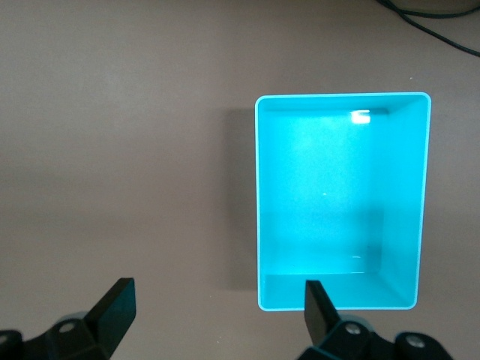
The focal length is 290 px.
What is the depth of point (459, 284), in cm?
53.4
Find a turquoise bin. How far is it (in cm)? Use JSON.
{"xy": [342, 157], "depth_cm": 50.5}
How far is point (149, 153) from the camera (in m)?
0.515
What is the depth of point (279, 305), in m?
0.444
